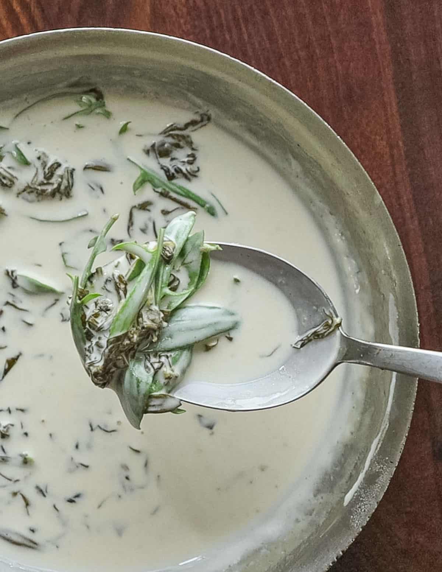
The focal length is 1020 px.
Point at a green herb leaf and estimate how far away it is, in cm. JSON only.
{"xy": [136, 291], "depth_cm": 26.7}
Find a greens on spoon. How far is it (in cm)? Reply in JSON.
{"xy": [146, 316], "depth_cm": 26.8}
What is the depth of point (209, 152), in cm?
31.0
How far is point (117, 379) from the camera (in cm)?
27.5
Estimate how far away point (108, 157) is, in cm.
30.3
